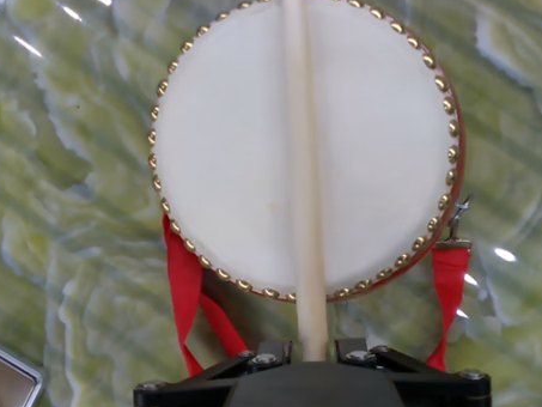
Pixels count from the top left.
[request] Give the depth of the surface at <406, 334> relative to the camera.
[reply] 15.0 inches
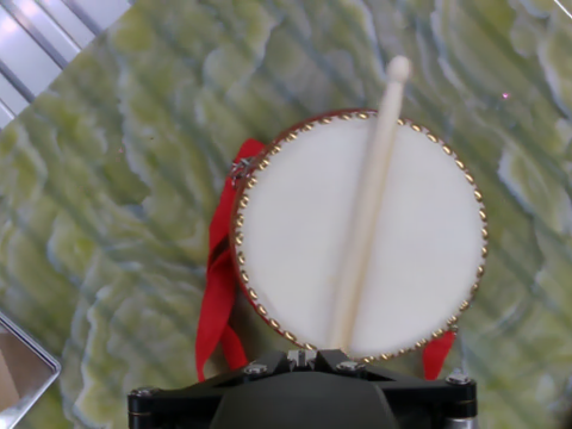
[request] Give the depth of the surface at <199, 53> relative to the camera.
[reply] 17.9 inches
